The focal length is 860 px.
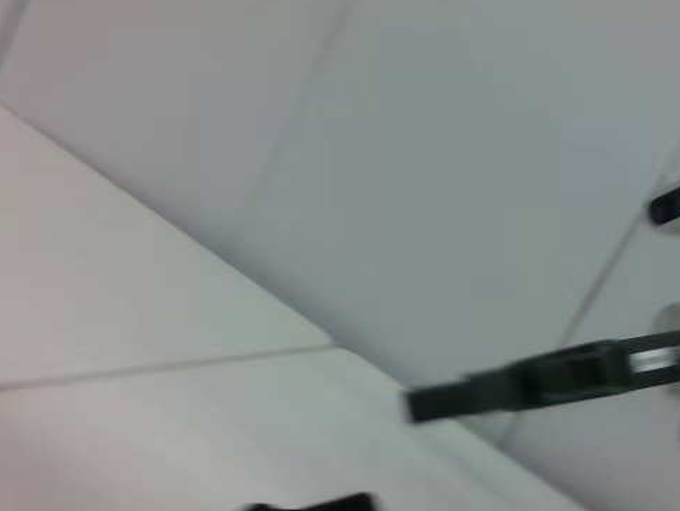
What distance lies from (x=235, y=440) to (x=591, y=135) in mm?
481

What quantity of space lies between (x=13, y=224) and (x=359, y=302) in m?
0.356

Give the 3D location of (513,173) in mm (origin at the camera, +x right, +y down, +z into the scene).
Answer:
(176, -83, 870)

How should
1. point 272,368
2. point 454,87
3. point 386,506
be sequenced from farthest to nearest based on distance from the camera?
point 454,87 > point 272,368 > point 386,506

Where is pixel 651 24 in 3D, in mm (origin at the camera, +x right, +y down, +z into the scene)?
(298, -221, 830)

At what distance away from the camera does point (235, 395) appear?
0.643 metres

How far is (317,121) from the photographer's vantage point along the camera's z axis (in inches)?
37.16

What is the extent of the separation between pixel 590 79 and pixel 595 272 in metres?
0.189

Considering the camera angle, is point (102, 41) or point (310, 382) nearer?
point (310, 382)

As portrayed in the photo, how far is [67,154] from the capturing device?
1031 millimetres

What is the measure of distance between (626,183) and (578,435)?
0.825ft

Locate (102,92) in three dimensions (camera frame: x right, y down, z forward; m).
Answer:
(-0.277, -0.190, 1.032)

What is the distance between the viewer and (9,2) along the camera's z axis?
3.439ft

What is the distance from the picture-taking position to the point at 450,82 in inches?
35.22

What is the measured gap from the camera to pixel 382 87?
36.21 inches

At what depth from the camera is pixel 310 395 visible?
2.369ft

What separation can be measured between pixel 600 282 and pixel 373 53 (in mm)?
337

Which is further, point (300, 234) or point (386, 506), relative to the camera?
point (300, 234)

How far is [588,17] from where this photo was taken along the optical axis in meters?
0.849

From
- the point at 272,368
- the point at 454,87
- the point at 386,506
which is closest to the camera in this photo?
the point at 386,506

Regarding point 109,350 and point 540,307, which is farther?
point 540,307

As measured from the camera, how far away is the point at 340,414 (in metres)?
0.718

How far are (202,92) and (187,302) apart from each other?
309 millimetres
